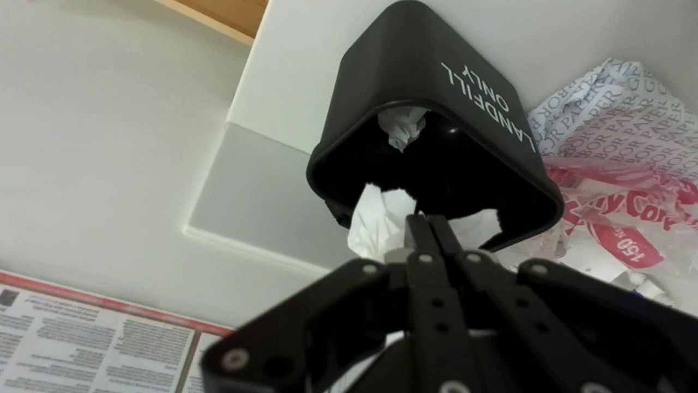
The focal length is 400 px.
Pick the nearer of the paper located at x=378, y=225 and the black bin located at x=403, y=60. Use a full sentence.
Between the black bin located at x=403, y=60 and the paper located at x=378, y=225, the nearer to the camera turns out to be the paper.
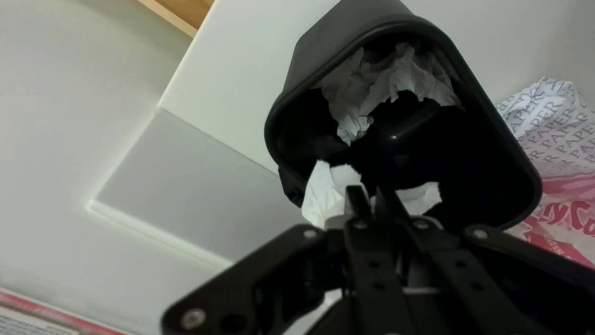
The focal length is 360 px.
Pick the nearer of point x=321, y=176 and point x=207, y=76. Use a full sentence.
Between point x=207, y=76 and point x=321, y=176, the nearer to the camera turns out to be point x=321, y=176.
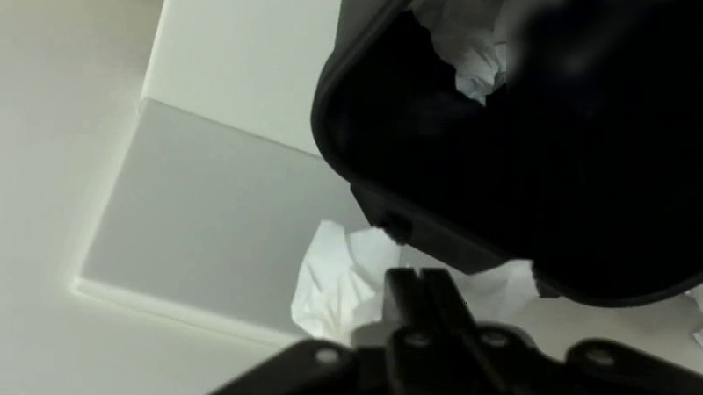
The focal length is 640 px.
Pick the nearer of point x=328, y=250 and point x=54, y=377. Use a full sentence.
Between point x=54, y=377 and point x=328, y=250, the nearer to the camera turns out to be point x=328, y=250.
